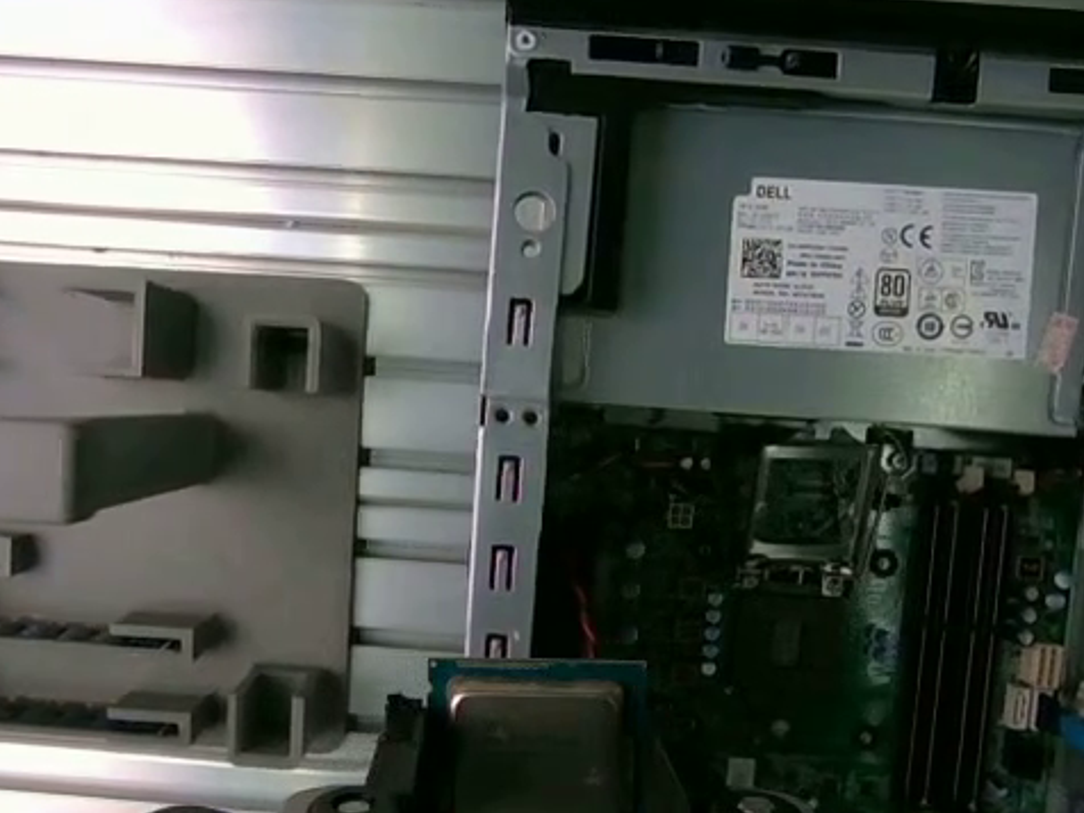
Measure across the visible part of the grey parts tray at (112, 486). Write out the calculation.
True size ≈ 19.4 cm
Opposite edges: (78, 731), (101, 269)
Size in pixels = √((101 - 78)² + (731 - 269)²) = 463 px
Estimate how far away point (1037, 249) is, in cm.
22.9
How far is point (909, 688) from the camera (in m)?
0.38
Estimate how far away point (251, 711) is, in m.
0.37
